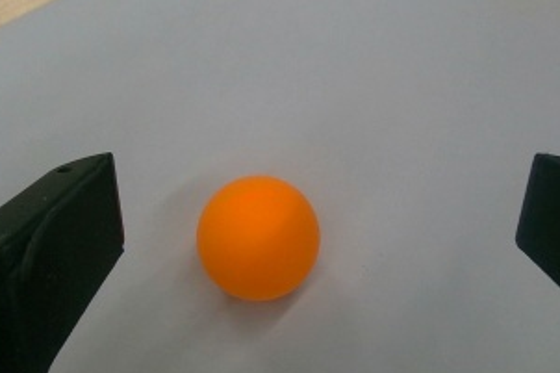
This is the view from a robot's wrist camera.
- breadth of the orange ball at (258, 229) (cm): 3.9
